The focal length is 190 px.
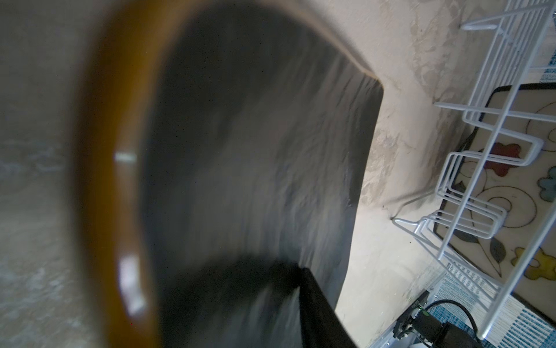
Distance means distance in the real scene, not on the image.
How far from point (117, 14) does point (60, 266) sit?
10.0cm

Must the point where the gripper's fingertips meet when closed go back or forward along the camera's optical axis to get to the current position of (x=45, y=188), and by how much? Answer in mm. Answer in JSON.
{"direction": "back", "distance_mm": 21}

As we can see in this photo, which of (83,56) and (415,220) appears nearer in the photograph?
(83,56)

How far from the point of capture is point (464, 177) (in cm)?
27.6

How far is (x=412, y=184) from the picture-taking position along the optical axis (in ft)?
0.893

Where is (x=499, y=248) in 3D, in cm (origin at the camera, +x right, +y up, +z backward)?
(28.3, -9.1, -23.8)

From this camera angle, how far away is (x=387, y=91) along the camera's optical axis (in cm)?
17.2

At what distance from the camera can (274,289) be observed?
78mm

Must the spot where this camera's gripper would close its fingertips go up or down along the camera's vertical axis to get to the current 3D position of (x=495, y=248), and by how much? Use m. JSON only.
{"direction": "down", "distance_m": 0.041}

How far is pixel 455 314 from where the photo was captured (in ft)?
2.215

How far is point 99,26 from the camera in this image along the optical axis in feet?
0.225

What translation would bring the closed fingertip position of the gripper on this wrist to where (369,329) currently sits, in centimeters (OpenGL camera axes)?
(21.3, -26.8, -31.7)

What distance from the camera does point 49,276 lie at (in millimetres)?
84

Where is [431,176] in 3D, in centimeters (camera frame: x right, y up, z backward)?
(25.0, -1.0, -29.9)

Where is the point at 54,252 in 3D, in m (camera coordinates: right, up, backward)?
(-0.090, -0.033, -0.082)

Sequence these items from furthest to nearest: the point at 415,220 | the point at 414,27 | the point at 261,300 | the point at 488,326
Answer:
the point at 415,220, the point at 488,326, the point at 414,27, the point at 261,300

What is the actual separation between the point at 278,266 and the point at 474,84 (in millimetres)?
349

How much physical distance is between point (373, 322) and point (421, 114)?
41.6 centimetres

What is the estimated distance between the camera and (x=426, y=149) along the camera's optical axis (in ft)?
0.846

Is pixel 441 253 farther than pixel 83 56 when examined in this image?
Yes

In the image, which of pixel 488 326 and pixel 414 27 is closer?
pixel 414 27

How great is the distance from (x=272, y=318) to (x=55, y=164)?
0.096 m

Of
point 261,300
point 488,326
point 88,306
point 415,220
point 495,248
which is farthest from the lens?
point 415,220

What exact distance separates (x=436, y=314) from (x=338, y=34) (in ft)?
3.399

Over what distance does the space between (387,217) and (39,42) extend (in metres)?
0.327

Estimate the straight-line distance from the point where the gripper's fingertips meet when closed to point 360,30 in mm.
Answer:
155

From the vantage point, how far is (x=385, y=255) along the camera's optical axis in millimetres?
311
